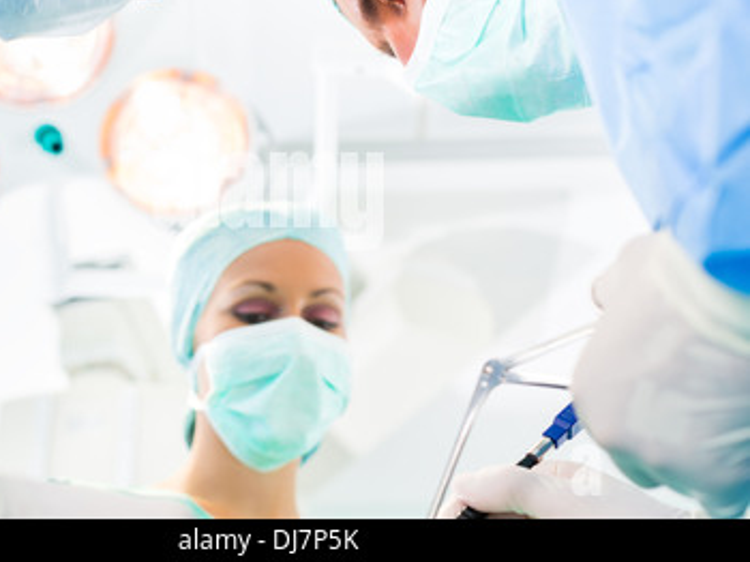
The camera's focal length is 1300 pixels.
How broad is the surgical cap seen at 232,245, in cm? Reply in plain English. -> In reality, the surgical cap seen at 232,245 is 17.2 cm wide.
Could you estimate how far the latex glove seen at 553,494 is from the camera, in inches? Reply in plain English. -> The latex glove seen at 553,494 appears at a camera distance of 30.6 in.
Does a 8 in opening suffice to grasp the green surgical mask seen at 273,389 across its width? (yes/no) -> yes
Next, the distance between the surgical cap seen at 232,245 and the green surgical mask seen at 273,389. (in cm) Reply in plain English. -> The distance of the surgical cap seen at 232,245 from the green surgical mask seen at 273,389 is about 17.9 cm.
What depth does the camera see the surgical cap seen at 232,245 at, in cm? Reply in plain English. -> The camera sees the surgical cap seen at 232,245 at a depth of 132.1 cm.
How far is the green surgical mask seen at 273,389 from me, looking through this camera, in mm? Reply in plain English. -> The green surgical mask seen at 273,389 is at a depth of 1206 mm.
